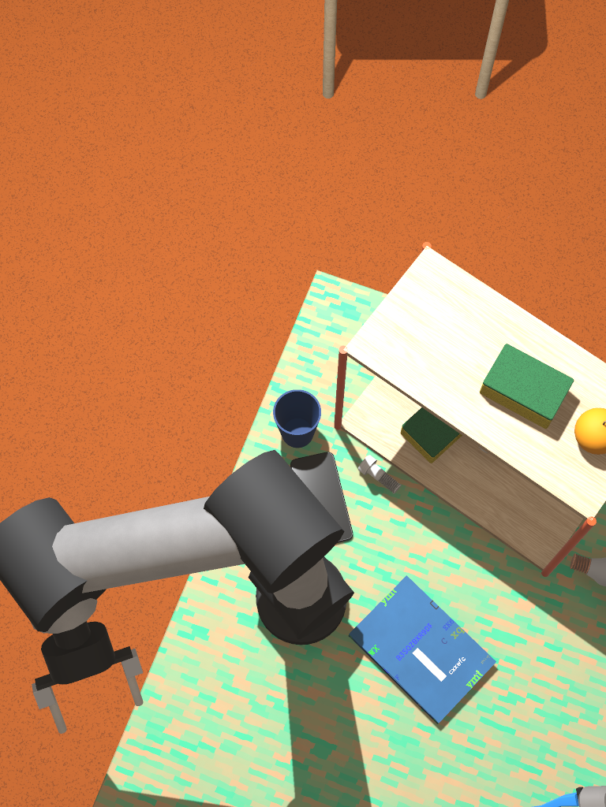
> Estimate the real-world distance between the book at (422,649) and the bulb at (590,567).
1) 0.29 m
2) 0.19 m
1)
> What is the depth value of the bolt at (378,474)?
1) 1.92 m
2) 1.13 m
1)
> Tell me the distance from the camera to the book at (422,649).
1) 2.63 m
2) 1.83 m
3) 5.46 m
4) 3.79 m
2)
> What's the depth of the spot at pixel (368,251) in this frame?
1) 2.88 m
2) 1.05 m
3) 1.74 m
1)
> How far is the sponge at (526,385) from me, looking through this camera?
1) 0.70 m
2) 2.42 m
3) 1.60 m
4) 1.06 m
3)
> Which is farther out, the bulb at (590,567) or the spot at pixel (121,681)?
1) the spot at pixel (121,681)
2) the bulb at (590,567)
1)
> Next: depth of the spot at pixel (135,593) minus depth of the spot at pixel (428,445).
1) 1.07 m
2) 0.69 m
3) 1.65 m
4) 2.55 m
2)
